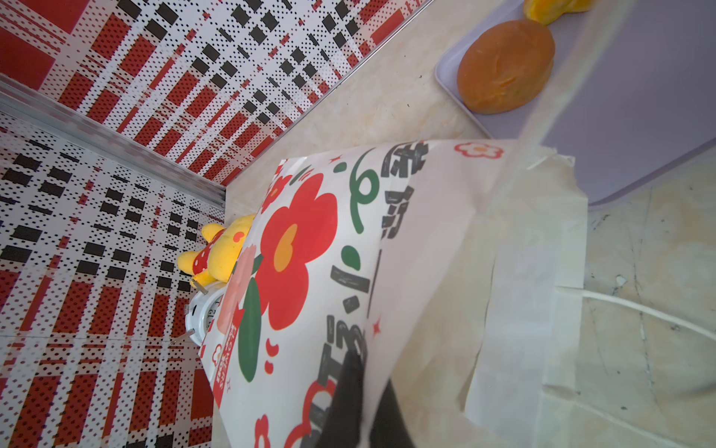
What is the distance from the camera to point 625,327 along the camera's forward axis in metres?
0.176

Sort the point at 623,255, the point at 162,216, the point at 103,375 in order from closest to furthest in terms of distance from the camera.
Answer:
the point at 623,255 < the point at 103,375 < the point at 162,216

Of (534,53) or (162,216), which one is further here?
(162,216)

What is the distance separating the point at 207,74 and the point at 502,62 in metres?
0.485

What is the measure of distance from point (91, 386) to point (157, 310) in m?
0.117

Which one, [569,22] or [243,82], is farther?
[243,82]

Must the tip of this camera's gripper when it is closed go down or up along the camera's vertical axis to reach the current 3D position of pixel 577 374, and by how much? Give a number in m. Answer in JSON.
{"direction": "down", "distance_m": 0.052}

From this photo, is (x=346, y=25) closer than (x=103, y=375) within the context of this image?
No

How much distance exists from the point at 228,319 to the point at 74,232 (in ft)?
1.352

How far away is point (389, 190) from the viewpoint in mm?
115

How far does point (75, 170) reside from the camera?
42.3cm

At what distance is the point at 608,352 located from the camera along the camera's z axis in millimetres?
176

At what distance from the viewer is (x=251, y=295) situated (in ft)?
0.521

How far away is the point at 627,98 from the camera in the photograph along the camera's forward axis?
0.719 feet

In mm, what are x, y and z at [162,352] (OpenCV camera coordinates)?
(-322, 196, 401)

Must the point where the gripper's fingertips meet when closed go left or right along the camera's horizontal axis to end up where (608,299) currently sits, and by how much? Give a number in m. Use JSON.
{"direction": "right", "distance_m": 0.181}

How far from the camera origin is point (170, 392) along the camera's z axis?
1.266 feet

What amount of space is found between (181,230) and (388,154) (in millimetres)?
566

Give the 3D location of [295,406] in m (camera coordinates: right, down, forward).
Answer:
(-0.028, 0.072, 0.105)

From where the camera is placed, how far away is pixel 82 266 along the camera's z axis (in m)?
0.371

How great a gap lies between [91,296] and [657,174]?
658 mm

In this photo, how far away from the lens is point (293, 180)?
181mm

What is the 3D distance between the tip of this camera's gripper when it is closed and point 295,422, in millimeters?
39

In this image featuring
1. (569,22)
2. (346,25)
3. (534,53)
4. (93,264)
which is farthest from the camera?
(346,25)

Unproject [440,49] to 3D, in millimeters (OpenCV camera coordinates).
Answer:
(114, -239, 372)

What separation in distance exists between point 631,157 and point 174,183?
72.7 centimetres

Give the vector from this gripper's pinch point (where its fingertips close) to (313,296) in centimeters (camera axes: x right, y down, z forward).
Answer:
(-2.3, -1.8, 2.6)
